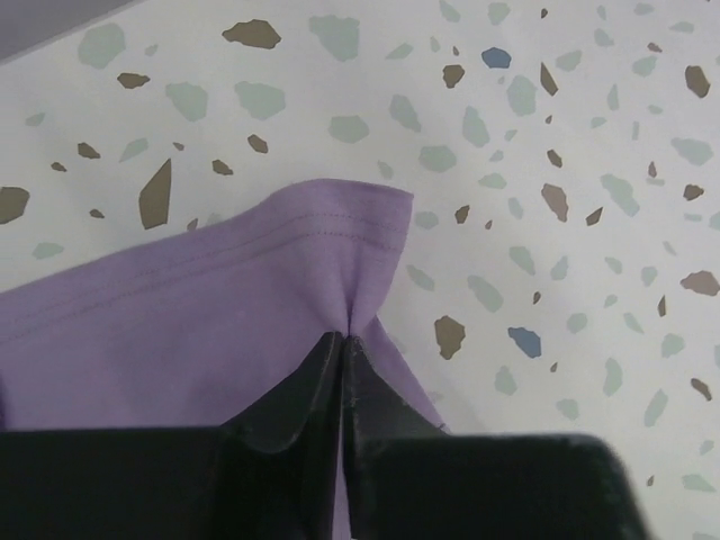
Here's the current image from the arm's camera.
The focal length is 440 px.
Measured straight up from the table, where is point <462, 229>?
0.000 metres
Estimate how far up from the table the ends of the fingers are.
0.050 metres
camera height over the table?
0.200 metres
